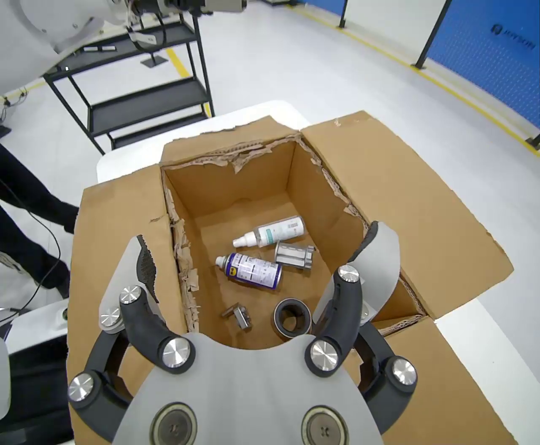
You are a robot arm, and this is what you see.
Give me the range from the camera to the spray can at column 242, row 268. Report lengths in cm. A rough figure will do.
34cm

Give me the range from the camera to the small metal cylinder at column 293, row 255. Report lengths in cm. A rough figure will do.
36cm

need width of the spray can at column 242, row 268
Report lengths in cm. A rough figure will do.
4cm

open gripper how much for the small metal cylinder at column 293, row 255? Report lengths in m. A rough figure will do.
0.04m

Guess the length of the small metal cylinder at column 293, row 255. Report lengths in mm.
66mm

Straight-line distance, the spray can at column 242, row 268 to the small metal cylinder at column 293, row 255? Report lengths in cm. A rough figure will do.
9cm

